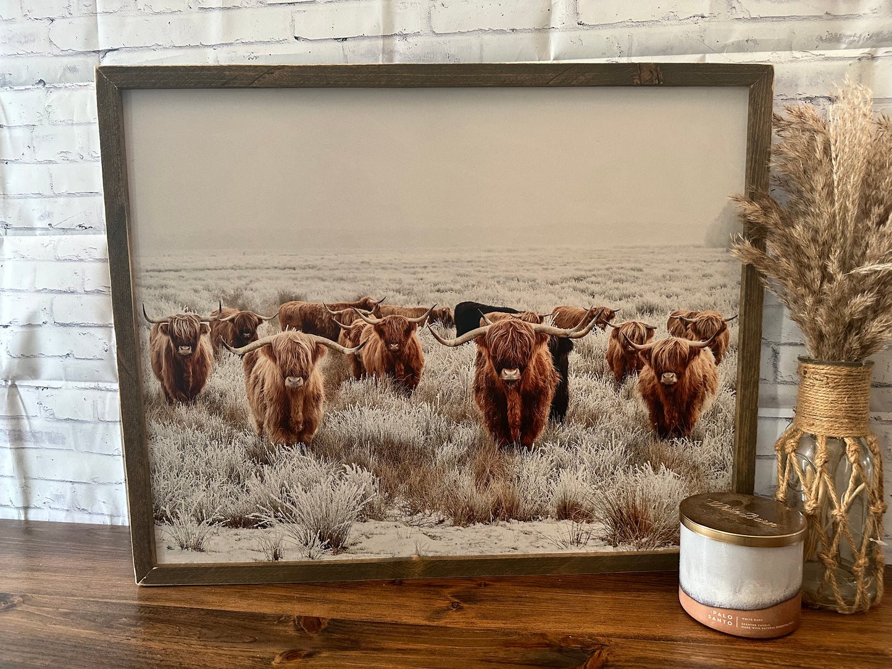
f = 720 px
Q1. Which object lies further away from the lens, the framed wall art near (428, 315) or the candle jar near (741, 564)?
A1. the framed wall art

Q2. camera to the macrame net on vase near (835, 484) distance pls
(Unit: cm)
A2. 58.2 cm

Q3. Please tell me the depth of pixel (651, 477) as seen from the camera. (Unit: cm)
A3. 62.7 cm

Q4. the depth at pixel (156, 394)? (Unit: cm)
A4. 60.9 cm

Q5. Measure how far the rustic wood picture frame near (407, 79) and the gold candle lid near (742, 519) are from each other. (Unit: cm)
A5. 43.4 cm

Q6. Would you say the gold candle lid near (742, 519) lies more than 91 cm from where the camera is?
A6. no

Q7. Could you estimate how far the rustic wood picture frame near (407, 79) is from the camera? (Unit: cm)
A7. 58.6 cm

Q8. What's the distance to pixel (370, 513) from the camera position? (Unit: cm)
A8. 62.1 cm

